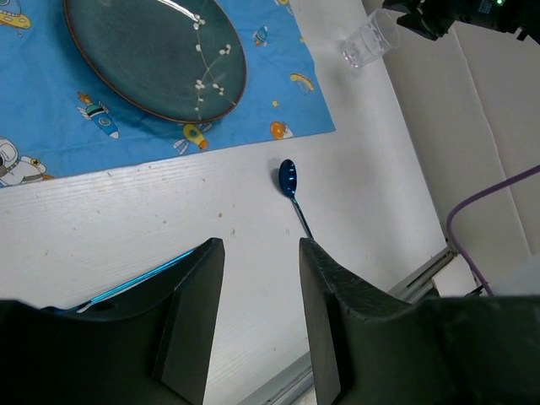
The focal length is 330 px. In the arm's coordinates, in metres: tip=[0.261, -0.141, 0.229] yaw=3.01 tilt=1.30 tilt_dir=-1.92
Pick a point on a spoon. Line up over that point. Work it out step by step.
Spoon: at (291, 190)
Spot straight below the gripper: (125, 286)
Error right in the image ≈ 0.205 m
Error up in the image ≈ 0.146 m
Image right, in the arm's axes = (cos(yaw), sin(yaw)) = (cos(3.01), sin(3.01)) = (-0.991, 0.131)
Image up, in the arm's axes = (-sin(yaw), cos(yaw)) = (-0.131, -0.991)
Move = error right * image right + error up * image up = 0.205 * (-0.991, 0.131) + 0.146 * (-0.131, -0.991) = (-0.222, -0.118) m
Goal = tip + move = (0.261, -0.141) + (-0.222, -0.118) = (0.039, -0.259) m
Length of the move = sqrt((-0.222)^2 + (-0.118)^2) = 0.251 m
Lined up to begin with (within 0.02 m)? 0.251 >= 0.02, so no
